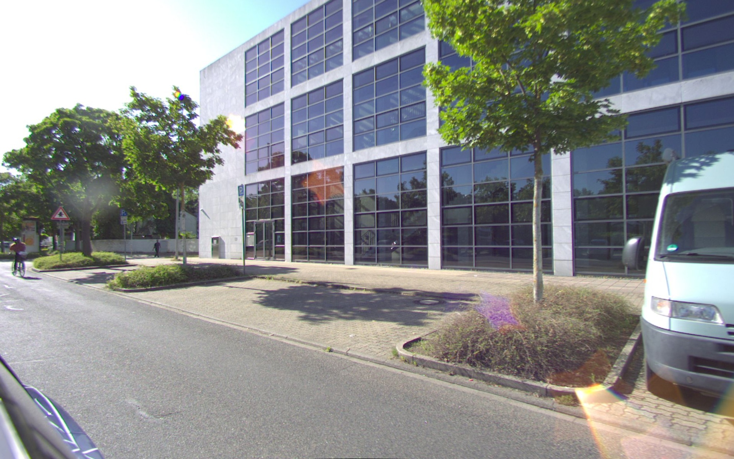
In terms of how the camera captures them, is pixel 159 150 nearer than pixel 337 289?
No

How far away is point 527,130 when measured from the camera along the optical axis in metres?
5.81

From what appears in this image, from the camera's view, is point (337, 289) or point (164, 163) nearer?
point (337, 289)

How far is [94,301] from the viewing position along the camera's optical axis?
10.2 metres

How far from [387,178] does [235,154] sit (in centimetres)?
1443

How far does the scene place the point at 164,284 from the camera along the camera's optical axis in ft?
41.2

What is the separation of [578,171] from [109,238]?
53.6 metres

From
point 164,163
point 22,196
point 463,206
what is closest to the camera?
point 164,163

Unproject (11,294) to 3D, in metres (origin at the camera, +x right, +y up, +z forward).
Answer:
(-10.61, -1.96, 11.57)

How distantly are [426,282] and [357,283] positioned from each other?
228 centimetres

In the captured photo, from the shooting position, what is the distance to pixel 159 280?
1252 cm

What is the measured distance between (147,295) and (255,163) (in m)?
16.5

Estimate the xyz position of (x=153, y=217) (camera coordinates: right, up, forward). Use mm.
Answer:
(-13423, 676, 24618)

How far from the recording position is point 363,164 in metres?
19.9

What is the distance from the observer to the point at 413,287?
11.4 m

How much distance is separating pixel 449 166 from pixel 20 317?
47.8ft

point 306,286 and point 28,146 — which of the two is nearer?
point 306,286

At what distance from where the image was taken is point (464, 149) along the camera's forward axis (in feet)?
22.1

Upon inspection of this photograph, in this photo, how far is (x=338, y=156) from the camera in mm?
20984

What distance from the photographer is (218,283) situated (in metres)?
13.4

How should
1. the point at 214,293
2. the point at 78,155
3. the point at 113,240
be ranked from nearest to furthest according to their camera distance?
the point at 214,293 < the point at 78,155 < the point at 113,240

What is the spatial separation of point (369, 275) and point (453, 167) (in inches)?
232

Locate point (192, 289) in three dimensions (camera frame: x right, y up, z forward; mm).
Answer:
(-5555, -1945, 12507)
